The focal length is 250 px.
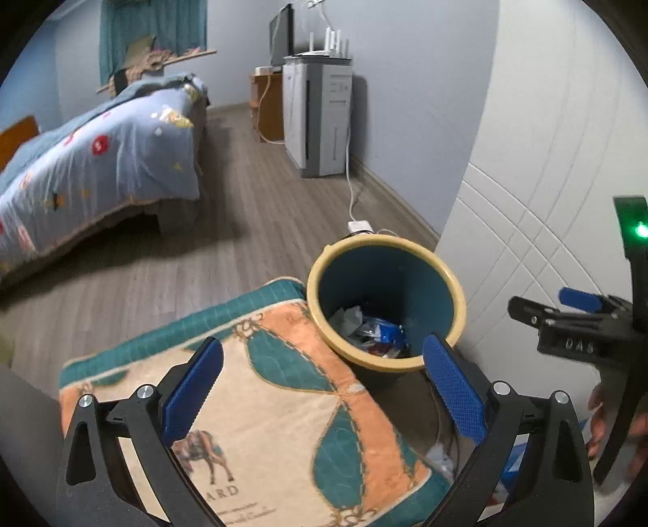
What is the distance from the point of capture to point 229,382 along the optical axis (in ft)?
0.961

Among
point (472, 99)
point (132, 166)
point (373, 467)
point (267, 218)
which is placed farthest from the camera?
point (267, 218)

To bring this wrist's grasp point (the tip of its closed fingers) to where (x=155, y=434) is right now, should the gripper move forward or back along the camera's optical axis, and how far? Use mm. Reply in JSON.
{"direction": "back", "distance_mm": 86}

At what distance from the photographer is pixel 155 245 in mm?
800

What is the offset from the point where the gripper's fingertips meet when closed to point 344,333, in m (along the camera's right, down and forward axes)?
(0.041, 0.101, 0.370)

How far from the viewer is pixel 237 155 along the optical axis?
138.4 centimetres

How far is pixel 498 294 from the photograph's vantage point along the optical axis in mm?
421

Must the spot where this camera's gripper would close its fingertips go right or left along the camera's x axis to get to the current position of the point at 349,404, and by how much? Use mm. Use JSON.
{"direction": "right", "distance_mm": 31}

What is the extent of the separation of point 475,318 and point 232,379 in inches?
20.35

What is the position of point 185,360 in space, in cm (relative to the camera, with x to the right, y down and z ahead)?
(-20.2, 13.4, 30.3)

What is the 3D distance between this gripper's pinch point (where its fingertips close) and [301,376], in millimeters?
202

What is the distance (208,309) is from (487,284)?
0.534m

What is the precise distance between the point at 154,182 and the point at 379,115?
88.3 centimetres

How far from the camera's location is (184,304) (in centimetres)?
64.2

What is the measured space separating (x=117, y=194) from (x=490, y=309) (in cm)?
112.0

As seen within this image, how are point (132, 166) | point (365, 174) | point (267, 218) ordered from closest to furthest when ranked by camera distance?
1. point (132, 166)
2. point (267, 218)
3. point (365, 174)

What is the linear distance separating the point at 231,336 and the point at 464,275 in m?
0.502

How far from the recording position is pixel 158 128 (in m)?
0.559

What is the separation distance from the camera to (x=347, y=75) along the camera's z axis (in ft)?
2.762

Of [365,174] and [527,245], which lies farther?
[365,174]

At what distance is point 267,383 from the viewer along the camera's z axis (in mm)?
293

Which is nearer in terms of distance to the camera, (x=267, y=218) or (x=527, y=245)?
(x=527, y=245)

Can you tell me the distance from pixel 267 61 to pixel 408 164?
2.752 meters

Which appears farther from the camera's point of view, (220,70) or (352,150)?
(220,70)

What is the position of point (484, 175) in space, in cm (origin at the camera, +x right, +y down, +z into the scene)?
(31.5, -18.1, 39.3)

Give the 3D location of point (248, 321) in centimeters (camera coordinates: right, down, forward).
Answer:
(-11.0, 7.7, 34.4)

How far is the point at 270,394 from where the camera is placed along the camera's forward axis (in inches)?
11.18
